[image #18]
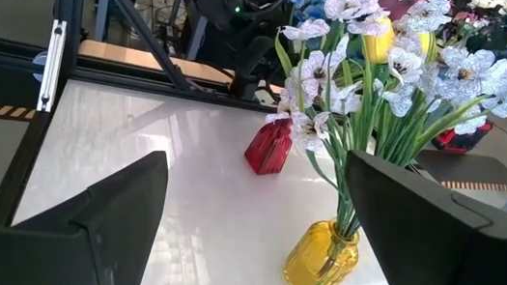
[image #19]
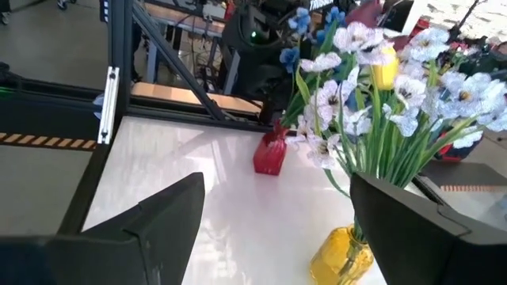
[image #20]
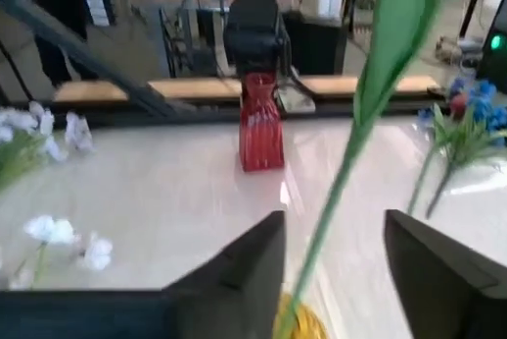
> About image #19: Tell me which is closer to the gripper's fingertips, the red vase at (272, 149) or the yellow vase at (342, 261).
the yellow vase
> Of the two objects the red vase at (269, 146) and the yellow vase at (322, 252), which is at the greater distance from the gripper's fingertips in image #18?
the red vase
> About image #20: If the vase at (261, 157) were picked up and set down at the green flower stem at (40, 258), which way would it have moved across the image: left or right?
left
